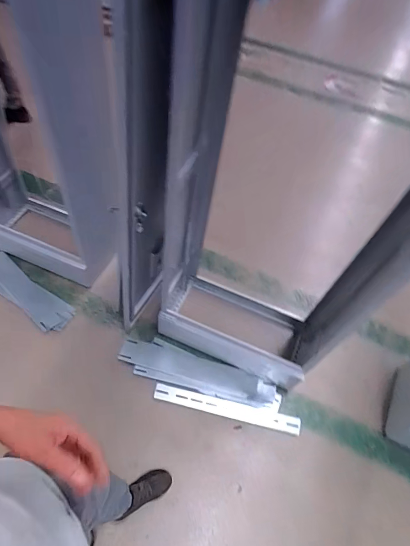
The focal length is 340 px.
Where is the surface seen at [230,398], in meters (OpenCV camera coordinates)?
(0.113, 0.582, 1.495)

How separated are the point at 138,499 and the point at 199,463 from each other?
1.020ft

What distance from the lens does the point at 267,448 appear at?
1384 millimetres

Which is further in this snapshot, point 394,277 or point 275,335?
point 275,335

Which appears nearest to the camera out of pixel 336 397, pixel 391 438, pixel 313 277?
pixel 391 438

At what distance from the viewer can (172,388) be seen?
147.4 cm

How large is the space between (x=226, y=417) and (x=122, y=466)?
19.38 inches

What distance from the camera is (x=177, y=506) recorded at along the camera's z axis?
1.226 m

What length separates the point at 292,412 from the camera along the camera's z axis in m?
1.487

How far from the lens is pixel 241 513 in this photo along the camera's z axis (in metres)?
1.230

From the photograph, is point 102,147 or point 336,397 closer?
point 102,147

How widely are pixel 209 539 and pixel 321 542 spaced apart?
0.420 m

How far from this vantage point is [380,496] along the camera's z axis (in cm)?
131.5

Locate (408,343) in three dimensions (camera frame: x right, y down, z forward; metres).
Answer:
(1.052, 0.388, 1.844)

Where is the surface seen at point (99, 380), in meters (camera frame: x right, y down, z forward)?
(-0.493, 0.505, 1.476)

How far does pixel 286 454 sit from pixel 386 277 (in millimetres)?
808

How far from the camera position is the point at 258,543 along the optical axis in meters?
1.176

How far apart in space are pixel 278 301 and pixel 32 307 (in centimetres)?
127.5

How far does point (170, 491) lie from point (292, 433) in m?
0.579

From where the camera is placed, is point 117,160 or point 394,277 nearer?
point 394,277

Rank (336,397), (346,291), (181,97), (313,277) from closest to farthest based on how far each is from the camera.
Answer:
(181,97) → (346,291) → (336,397) → (313,277)

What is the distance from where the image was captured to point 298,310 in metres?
1.794

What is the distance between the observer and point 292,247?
7.212ft
